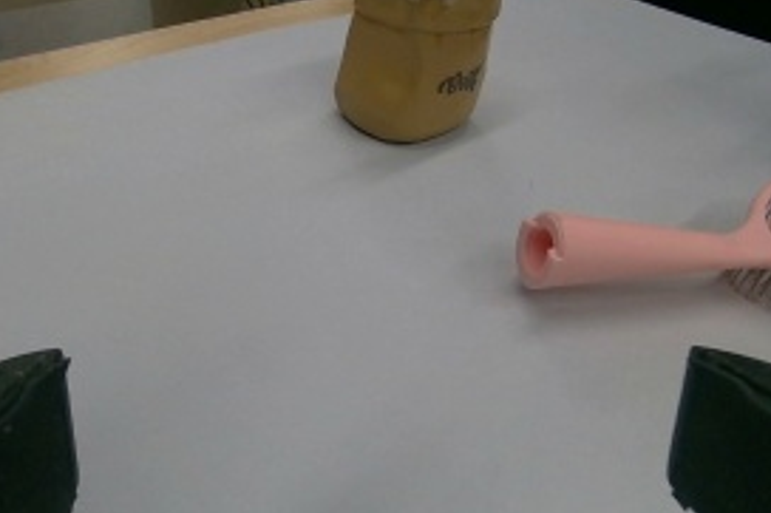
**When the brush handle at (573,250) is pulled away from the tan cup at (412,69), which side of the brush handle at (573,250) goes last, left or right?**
Left.

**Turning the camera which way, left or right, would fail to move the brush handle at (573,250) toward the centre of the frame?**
Left.

